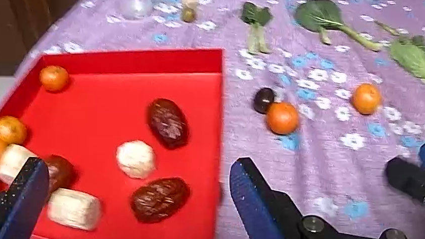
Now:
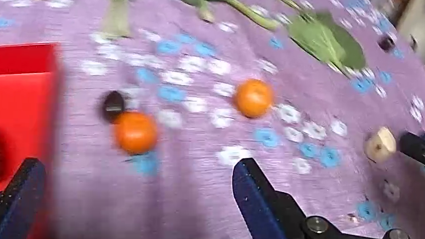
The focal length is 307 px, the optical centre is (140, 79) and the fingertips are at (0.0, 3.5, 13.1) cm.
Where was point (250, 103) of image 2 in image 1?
[364, 102]
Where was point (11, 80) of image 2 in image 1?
[181, 78]
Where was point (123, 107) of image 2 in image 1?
[273, 100]
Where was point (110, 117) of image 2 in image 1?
[262, 108]
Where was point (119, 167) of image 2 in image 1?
[270, 143]
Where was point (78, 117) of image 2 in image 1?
[236, 108]
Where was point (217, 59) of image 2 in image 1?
[337, 72]
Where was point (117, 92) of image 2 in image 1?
[269, 89]
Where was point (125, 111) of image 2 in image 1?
[275, 103]
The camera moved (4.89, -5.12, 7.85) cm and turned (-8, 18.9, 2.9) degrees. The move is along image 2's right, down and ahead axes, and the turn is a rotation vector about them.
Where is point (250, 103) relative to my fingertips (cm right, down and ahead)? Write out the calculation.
Match in image 1: (364, 102)
Lens distortion: large, but it has little effect on this depth
Corrected for the turn = (364, 102) rotated by (8, -18.9, -2.9) degrees = (235, 51)
Shift in y = 51 - 103 = -52 px
Pixels from centre = 51 - 79 = -28 px
Depth = (focal length * move down - pixels from centre * move ahead) / shift = (307 * (-5.12) - (-28) * 7.85) / (-52) = (-1571.84 - (-219.8)) / (-52) = -1352.04 / (-52) = 26.0 cm
Right of the camera ≈ 9.8 cm
Down from the camera ≈ 2.1 cm
From the fingertips = (right, down, depth) - fingertips = (9.8, 2.1, 26.0) - (0.0, 3.5, 13.1) = (9.8, -1.4, 12.9) cm
Is that point where the fingertips would close? no
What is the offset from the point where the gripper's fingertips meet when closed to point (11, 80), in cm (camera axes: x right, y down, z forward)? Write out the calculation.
Match in image 1: (181, 78)
Lens distortion: too large to triangulate
Estimated depth ≈ 26.8 cm
Right of the camera ≈ -11.9 cm
Down from the camera ≈ 0.1 cm
From the fingertips = (right, down, depth) - fingertips = (-11.9, 0.1, 26.8) - (0.0, 3.5, 13.1) = (-11.9, -3.4, 13.7) cm
Is that point where the fingertips would close? no
